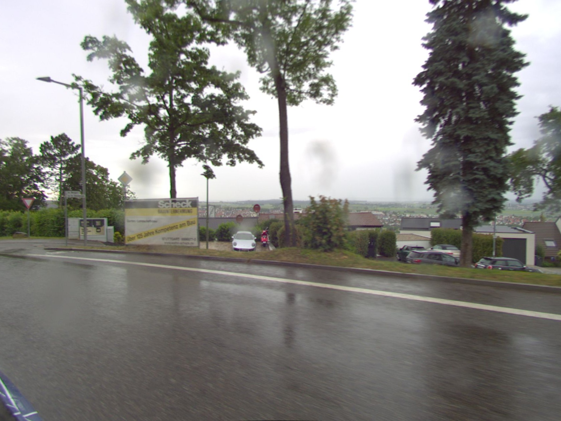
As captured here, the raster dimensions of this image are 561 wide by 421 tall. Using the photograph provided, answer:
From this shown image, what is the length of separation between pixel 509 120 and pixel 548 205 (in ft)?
11.5

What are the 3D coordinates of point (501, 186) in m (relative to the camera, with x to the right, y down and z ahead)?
(7.74, -0.81, 12.29)

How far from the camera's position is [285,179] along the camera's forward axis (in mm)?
10461

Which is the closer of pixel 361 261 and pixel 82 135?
pixel 361 261

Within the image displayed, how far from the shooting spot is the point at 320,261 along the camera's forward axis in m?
8.49

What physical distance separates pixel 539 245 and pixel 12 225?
51443 mm

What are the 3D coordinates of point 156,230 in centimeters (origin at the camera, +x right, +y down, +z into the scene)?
(-479, 76, 1348)

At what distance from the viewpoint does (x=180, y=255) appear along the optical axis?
11250mm

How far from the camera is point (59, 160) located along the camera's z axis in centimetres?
6674

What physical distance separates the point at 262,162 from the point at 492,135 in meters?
8.44

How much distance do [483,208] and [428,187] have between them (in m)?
2.09

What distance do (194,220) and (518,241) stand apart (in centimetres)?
3133

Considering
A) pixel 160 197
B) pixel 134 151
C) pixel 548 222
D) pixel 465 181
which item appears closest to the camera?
pixel 465 181

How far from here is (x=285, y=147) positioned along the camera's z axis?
10.5 m

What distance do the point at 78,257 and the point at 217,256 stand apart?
5.47m

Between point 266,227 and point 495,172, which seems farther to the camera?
point 266,227

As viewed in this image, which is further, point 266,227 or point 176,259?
point 266,227

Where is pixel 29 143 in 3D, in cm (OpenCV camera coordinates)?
(-4283, -1105, 5944)

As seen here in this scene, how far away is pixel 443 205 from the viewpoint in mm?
12955

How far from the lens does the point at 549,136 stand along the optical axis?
14.1 meters

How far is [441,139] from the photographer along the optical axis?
12.1 m

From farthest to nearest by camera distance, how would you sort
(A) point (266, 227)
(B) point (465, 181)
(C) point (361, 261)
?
(A) point (266, 227) > (B) point (465, 181) > (C) point (361, 261)

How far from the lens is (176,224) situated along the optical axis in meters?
13.2
